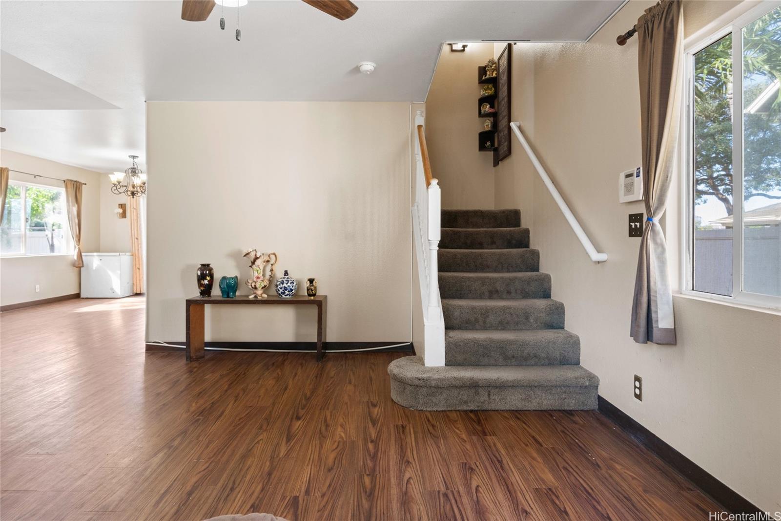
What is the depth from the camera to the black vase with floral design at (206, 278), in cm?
402.3
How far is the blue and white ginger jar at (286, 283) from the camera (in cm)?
403.1
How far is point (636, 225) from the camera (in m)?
2.211
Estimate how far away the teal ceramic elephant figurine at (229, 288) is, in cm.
403.9
